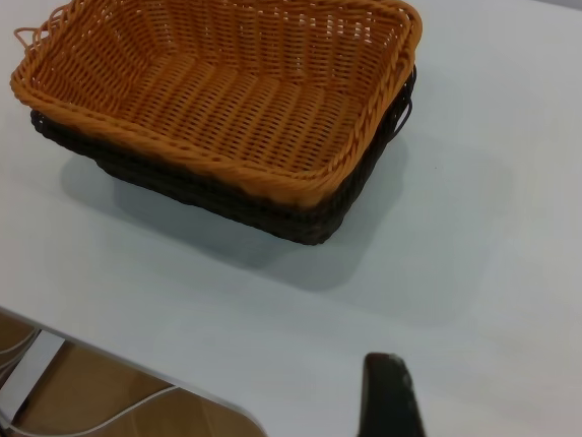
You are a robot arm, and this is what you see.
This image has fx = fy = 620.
quick q: the black basket seen at 263,207 under 36 centimetres from the cam? Format: JSON
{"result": false}

What's the range from the camera to the brown basket seen at 222,91? Give it in centimeters. Format: JSON
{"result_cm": 59.9}

Which has more distance from the camera: the spot at pixel 274,416 or the spot at pixel 250,37? Format: JSON
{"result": "spot at pixel 250,37"}

How far is the spot at pixel 274,416 located from the brown basket seen at 222,91? Give it in centimeters. Format: JSON
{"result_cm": 30.7}

does the spot at pixel 118,329 sit further than 24 centimetres away from the lens
Format: JSON
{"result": true}

Range to the spot at pixel 489,9? Give it in centimeters. Format: JSON
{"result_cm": 71.7}

